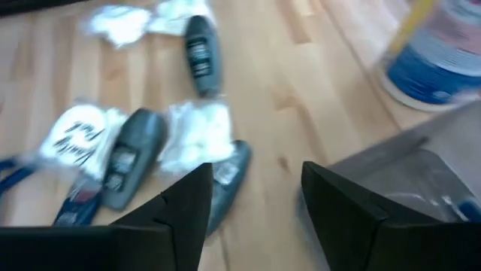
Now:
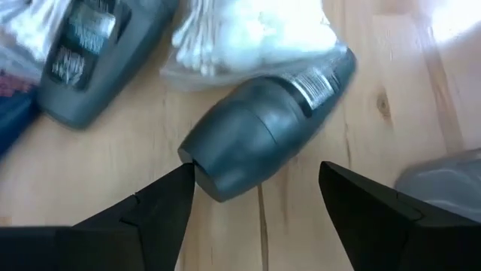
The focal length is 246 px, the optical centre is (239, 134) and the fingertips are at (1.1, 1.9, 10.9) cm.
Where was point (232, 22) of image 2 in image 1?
[185, 147]
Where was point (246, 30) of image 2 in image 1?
[192, 150]
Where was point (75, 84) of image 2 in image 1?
[117, 189]
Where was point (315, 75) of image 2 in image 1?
[227, 167]
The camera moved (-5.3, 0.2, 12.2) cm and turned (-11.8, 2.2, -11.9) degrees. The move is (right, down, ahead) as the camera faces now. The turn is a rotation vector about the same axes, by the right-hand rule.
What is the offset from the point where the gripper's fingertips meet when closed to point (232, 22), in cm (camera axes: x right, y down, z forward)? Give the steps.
In image 1: (185, 147)
Lens distortion: small
Without the rotation = (185, 147) rotated by (11.8, -2.2, 11.9) degrees = (178, 83)
Parallax in y = 83 - 22 = 61 px
Pixels from centre = 83 - 134 = -51 px
Depth = (focal length × move down - pixels from centre × move ahead) / parallax = (246 × 0.2 - (-51) × 12.2) / 61 = (49.2 - (-622.2)) / 61 = 671.4 / 61 = 11.0 cm
Right of the camera = (x - centre x) × depth / focal length = (232 - 239) × 11.0 / 246 = -0.3 cm
Down from the camera = (y - centre y) × depth / focal length = (22 - 134) × 11.0 / 246 = -5.0 cm
From the fingertips = (right, down, depth) - fingertips = (-0.3, -5.0, 11.0) - (1.1, 1.9, 10.9) = (-1.4, -6.9, 0.1) cm
Would the fingertips close on that exact spot? no
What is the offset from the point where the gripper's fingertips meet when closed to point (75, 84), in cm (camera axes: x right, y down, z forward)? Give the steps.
In image 1: (117, 189)
Lens distortion: small, but there's too little parallax to triangulate reliably
Depth by eye ≈ 11.8 cm
Right of the camera = (x - centre x) × depth / focal length = (75 - 239) × 11.8 / 246 = -7.9 cm
Down from the camera = (y - centre y) × depth / focal length = (84 - 134) × 11.8 / 246 = -2.4 cm
From the fingertips = (right, down, depth) - fingertips = (-7.9, -2.4, 11.8) - (1.1, 1.9, 10.9) = (-9.0, -4.3, 0.9) cm
Would the fingertips close on that exact spot? no
